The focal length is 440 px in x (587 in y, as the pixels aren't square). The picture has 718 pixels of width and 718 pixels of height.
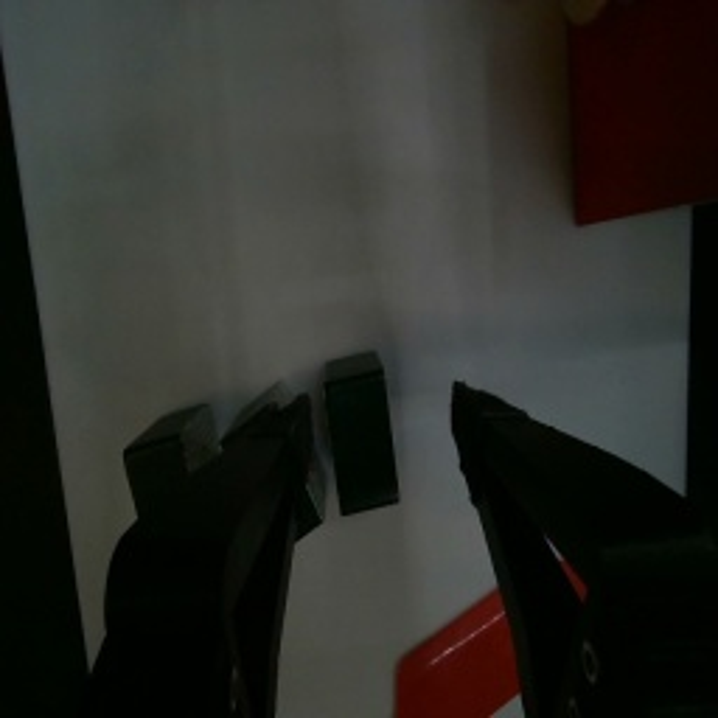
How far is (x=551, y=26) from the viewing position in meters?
0.171

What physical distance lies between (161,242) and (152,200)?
0.040 feet

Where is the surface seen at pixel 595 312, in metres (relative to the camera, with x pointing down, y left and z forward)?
(-0.015, -0.100, 0.186)

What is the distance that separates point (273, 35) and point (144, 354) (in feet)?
0.345

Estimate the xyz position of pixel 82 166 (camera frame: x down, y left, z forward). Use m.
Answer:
(-0.055, 0.106, 0.165)

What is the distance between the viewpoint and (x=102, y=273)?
16.9 cm

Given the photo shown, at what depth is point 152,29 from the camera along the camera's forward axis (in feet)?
0.531

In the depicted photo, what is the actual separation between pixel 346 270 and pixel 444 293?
41mm

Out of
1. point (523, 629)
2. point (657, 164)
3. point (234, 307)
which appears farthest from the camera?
point (234, 307)

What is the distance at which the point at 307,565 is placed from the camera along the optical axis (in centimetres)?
18.8

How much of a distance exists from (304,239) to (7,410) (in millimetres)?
129

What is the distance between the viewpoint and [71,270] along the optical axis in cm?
16.8

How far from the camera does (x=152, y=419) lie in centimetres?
17.6

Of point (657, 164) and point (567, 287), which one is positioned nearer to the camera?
point (657, 164)

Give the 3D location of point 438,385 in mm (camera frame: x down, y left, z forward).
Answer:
(8, -32, 184)

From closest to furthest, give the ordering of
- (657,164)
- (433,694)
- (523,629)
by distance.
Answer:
(523,629), (657,164), (433,694)

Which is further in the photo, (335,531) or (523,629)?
(335,531)

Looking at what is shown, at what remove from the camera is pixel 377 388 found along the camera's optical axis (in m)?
0.149

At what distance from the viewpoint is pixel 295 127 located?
0.554 feet

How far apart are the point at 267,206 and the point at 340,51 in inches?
2.06

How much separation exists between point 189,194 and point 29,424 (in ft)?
0.312

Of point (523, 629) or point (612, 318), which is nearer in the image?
point (523, 629)

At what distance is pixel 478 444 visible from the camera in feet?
0.396
